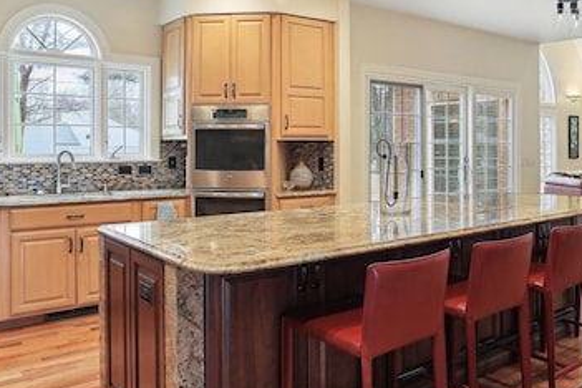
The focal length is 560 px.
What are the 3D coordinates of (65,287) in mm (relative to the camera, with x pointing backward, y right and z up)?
(-4303, -1607, -663)

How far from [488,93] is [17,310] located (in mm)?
5495

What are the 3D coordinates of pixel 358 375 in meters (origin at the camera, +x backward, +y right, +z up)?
(-2.59, 0.32, -0.82)

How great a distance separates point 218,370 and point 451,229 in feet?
3.62

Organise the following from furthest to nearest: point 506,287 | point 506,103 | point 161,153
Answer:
point 506,103
point 161,153
point 506,287

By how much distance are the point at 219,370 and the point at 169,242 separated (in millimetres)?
508

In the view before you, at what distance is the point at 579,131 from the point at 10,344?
453 inches

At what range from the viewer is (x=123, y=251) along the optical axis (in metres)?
2.51

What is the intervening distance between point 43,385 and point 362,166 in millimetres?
3446

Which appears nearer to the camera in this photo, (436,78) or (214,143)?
(214,143)

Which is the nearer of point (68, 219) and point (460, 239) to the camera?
point (460, 239)

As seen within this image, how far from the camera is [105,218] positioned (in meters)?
4.38

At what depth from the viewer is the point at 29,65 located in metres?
4.72

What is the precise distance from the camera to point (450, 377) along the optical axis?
2802 mm

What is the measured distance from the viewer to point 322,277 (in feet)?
8.01

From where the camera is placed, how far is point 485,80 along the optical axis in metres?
6.69

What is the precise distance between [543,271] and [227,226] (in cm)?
166

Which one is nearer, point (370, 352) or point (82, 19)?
point (370, 352)

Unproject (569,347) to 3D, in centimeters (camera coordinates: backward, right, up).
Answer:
(-341, 175, -96)

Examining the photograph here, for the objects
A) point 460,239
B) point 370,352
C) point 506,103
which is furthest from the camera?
point 506,103

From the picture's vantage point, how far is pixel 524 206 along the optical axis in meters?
3.24

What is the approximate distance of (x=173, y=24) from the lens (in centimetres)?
502

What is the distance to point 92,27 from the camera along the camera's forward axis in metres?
4.89
